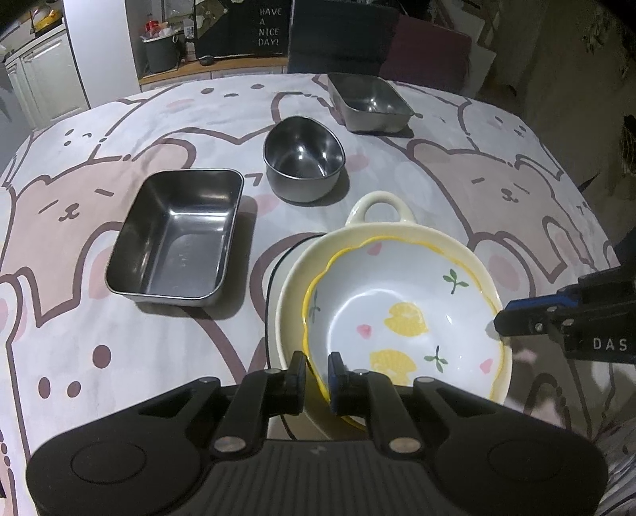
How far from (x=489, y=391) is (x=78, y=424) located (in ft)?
1.12

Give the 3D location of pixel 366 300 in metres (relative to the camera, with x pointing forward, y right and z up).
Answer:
(0.235, 0.039, -0.009)

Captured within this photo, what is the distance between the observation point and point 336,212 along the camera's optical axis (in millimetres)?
310

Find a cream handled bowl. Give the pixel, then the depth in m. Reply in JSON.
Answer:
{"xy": [380, 197], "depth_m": 0.231}

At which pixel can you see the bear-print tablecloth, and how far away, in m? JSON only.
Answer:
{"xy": [99, 337], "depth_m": 0.218}

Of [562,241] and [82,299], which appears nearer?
[82,299]

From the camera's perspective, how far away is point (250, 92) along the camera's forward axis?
16.32 inches

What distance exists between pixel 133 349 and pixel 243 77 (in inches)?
19.78

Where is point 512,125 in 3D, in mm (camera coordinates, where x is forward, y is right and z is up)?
(521, 471, 398)

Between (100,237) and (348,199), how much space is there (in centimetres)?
28.5

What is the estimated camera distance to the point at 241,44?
1.43m

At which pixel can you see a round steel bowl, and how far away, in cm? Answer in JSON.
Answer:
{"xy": [303, 158], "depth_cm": 34.2}

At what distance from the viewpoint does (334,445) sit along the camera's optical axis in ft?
0.20

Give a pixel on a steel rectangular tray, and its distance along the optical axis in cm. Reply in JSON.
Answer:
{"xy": [178, 238], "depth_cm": 27.4}

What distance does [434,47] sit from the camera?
1340mm

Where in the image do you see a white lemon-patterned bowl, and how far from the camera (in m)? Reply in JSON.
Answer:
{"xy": [401, 313], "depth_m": 0.232}

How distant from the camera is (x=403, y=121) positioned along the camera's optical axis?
0.37 meters

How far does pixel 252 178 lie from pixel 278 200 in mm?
46

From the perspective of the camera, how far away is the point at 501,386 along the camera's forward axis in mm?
177

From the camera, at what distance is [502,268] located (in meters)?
0.31

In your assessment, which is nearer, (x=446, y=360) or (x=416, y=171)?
(x=446, y=360)

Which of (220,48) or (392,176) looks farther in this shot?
(220,48)
